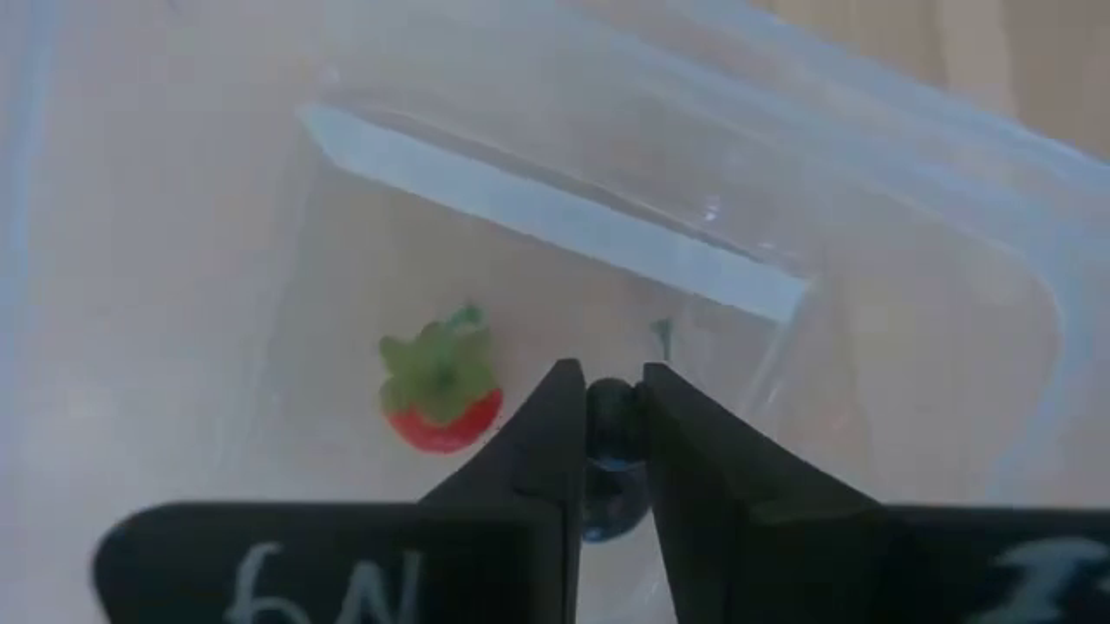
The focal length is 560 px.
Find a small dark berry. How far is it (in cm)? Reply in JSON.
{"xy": [609, 416], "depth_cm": 10.1}
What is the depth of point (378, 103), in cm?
13.2
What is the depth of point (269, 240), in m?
0.14
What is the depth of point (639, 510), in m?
0.14
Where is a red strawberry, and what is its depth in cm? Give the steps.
Location: (441, 377)
Endpoints: (420, 331), (466, 445)
Apparent size = sqrt((466 - 420)^2 + (445 - 331)^2) = 123 px
Actual size ≈ 3.1 cm
Distance from the camera = focal length * actual size / apparent size = 560 * 3.1 / 123 = 14.1 cm
